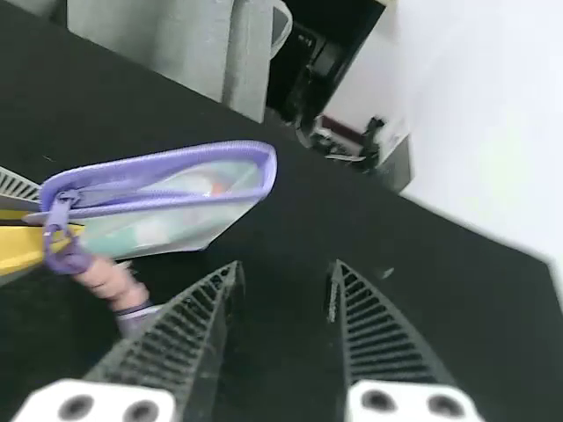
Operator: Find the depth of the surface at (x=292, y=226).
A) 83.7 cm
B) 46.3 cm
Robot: B
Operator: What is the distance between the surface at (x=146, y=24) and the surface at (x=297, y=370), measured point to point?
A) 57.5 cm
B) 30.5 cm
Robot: A
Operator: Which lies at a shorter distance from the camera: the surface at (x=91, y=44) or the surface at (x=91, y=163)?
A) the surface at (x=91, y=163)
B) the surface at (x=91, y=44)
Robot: A
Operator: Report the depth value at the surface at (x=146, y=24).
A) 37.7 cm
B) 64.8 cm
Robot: B
